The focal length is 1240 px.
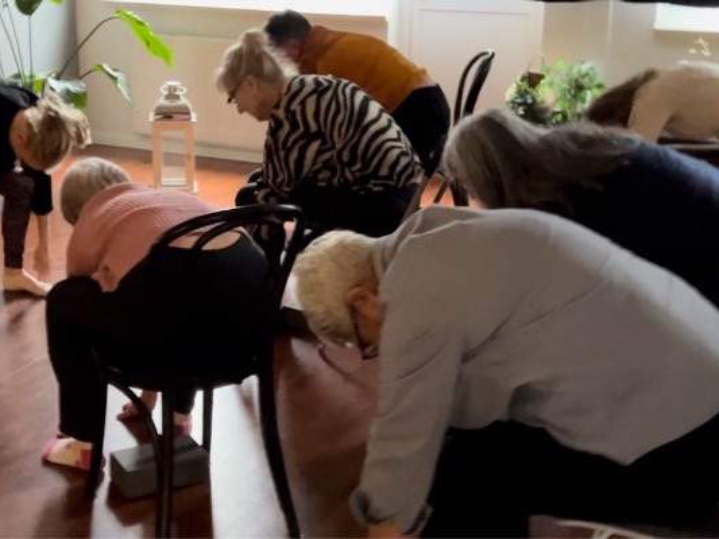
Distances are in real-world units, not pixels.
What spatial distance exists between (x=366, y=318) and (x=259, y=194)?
1.79 meters

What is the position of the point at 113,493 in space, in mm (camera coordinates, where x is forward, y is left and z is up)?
(2814, 560, -513)

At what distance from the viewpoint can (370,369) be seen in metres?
3.62

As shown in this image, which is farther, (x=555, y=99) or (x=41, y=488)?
(x=555, y=99)

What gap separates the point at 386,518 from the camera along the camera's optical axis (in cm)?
192

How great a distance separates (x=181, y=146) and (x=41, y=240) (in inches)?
104

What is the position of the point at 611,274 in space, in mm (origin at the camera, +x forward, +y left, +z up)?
(1921, -383, -7)

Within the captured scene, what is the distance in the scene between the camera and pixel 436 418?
1.90m

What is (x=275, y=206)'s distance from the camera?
2340 millimetres

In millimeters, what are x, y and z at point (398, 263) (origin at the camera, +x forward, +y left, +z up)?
(1911, -59, 9)

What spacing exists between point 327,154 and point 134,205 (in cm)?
107

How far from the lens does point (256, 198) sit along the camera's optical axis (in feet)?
12.6

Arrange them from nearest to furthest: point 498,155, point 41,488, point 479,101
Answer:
1. point 498,155
2. point 41,488
3. point 479,101

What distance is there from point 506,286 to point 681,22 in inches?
149

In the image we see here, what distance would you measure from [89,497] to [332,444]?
2.10 ft

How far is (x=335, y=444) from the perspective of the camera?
312 cm

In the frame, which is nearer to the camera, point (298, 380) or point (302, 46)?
point (298, 380)

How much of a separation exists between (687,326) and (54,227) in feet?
11.6

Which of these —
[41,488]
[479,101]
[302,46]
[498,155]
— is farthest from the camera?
[479,101]

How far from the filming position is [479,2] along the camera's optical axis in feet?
19.3

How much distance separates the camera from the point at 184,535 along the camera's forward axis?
8.72 ft

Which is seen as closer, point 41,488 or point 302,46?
point 41,488

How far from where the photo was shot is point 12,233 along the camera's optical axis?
4.08 meters
